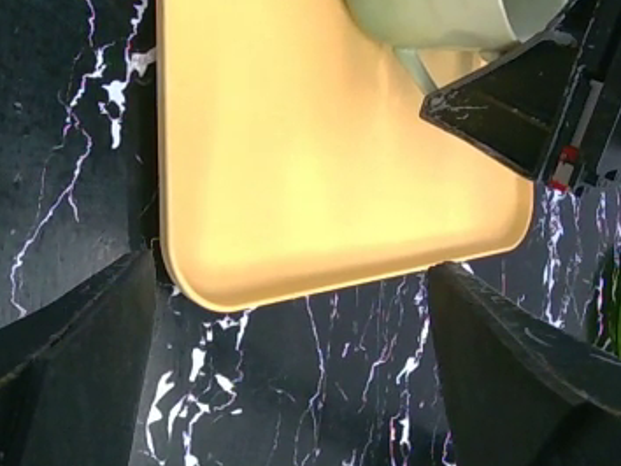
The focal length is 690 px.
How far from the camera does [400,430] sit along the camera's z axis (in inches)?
16.41

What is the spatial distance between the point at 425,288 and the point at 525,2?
0.579 feet

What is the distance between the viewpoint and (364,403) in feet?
1.278

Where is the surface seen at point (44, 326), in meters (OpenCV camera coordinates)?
(-0.038, 0.013, 0.098)

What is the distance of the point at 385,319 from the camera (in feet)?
1.304

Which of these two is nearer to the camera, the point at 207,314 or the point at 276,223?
the point at 207,314

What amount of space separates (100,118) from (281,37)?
3.99 inches

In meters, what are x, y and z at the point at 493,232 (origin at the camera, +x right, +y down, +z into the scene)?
(0.126, -0.001, 0.472)

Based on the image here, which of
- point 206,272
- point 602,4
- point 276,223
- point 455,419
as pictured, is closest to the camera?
point 455,419

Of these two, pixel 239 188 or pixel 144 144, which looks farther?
pixel 239 188

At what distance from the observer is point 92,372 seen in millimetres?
102

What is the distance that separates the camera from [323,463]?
0.369 m

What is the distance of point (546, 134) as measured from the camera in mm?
301

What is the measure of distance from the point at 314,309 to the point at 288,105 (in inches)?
4.13

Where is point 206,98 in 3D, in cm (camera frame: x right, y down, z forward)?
(-4.5, -5.7, 28.9)

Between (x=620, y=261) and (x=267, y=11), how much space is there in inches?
19.17

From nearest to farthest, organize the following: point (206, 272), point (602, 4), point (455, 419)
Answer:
point (455, 419) < point (602, 4) < point (206, 272)

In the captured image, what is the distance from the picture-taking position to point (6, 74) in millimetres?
232

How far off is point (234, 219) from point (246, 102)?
0.053 meters

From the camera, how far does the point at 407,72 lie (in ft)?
1.277

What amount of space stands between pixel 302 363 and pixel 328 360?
0.065 feet

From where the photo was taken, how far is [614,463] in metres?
0.067

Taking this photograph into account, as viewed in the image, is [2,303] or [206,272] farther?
[206,272]
